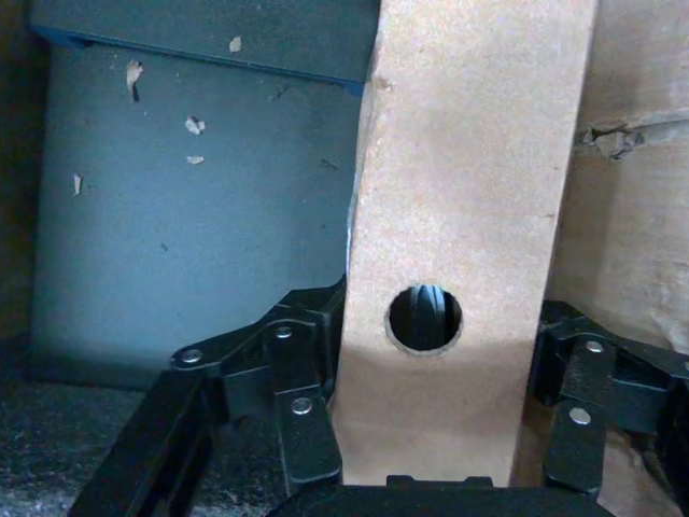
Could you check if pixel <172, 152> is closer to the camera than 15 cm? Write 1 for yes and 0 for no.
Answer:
0
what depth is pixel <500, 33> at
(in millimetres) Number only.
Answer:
112
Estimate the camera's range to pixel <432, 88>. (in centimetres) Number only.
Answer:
11.5
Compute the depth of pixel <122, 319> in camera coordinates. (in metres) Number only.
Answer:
0.246
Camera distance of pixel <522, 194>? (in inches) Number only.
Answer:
4.5
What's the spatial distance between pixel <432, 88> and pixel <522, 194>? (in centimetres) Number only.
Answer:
3.5
